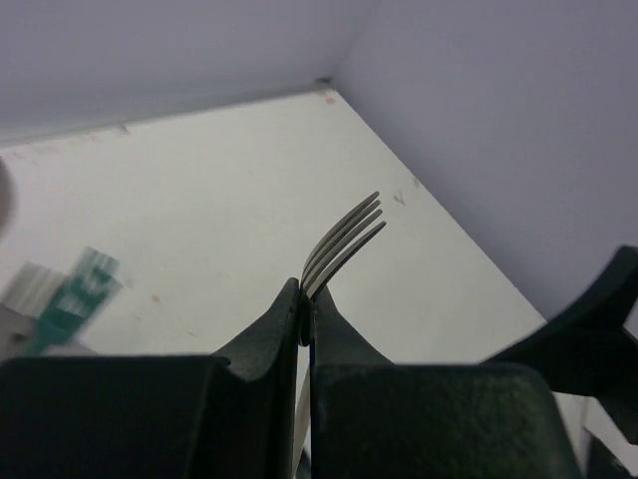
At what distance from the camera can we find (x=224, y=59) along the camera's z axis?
0.546m

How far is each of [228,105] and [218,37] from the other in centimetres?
9.8

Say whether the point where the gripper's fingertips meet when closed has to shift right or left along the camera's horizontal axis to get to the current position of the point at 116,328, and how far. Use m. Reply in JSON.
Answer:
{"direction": "left", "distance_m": 0.171}

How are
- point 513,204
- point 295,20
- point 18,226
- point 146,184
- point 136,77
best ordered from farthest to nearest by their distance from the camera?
1. point 513,204
2. point 295,20
3. point 136,77
4. point 146,184
5. point 18,226

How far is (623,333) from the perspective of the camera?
230 millimetres

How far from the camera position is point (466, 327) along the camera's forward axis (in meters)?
0.562

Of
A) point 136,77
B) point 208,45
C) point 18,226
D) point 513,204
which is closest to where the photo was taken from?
point 18,226

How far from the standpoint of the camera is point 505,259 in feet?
2.404

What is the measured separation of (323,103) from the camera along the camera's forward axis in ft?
2.332

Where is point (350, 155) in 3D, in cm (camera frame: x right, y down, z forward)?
(4.3, -14.8, 66.1)

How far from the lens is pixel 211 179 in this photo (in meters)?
0.477

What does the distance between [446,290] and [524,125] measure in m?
0.311

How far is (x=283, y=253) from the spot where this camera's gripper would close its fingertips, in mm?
323

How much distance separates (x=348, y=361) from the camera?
8.0 cm

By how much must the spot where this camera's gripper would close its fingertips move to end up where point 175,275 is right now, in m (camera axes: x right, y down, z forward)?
(-0.140, 0.009, 0.236)

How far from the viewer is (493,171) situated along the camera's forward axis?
694mm

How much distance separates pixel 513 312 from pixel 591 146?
288 millimetres

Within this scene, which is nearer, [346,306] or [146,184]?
[146,184]

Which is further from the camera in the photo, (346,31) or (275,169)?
(346,31)

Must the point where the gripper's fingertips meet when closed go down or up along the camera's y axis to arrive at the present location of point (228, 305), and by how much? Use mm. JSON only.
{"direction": "down", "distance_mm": 40}

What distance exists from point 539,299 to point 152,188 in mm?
687

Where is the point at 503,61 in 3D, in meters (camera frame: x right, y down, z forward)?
(0.290, -0.293, 0.624)

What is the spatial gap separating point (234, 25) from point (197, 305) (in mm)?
369

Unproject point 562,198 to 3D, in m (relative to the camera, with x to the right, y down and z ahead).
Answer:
(0.399, -0.075, 0.647)

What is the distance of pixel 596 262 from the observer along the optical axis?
65.3cm

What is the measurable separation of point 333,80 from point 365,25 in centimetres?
12.2

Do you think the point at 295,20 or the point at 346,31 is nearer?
the point at 295,20
